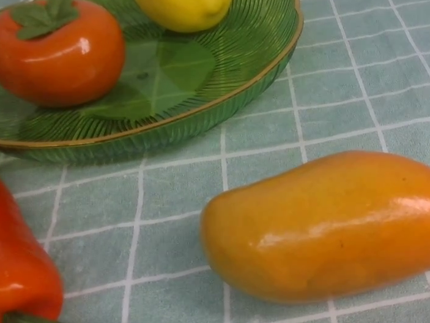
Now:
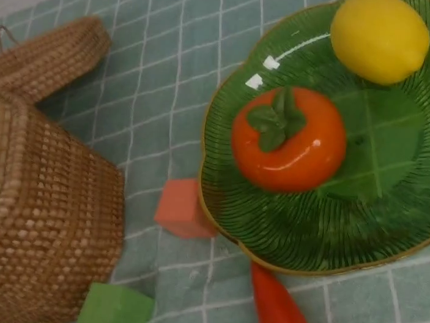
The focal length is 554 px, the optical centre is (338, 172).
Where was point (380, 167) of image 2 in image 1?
[159, 94]
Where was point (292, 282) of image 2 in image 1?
[21, 188]
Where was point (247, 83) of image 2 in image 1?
hidden
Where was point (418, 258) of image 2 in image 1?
[178, 163]
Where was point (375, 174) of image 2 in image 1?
[152, 100]
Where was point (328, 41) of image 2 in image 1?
out of view
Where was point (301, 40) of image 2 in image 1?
out of view
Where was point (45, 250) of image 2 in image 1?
out of view
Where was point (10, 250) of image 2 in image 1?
out of view
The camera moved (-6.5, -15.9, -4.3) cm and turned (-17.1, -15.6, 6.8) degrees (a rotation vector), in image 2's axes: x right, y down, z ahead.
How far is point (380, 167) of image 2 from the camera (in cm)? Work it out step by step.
Same point in image 1: (159, 94)
Lens distortion: small
With the camera's turn undone = (159, 94) rotated by (17.1, 15.6, -6.8) degrees = (290, -65)
Shift in y = -65 − 167 = -232 px
Pixels from centre = -65 − 172 = -237 px
Depth = (focal length × move down − pixels from centre × move ahead) ÷ shift = (554 × (-15.9) − (-237) × (-4.3)) ÷ (-232) = (-8808.6 − 1019.1) ÷ (-232) = -9827.7 ÷ (-232) = 42.4 cm
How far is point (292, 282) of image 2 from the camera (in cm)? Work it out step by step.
Same point in image 1: (21, 188)
Lens distortion: small
With the camera's turn undone = (21, 188) rotated by (17.1, 15.6, -6.8) degrees = (187, 52)
Shift in y = 52 − 282 = -230 px
Pixels from centre = 52 − 172 = -120 px
Depth = (focal length × move down − pixels from centre × move ahead) ÷ shift = (554 × (-15.9) − (-120) × (-4.3)) ÷ (-230) = (-8808.6 − 516) ÷ (-230) = -9324.6 ÷ (-230) = 40.5 cm
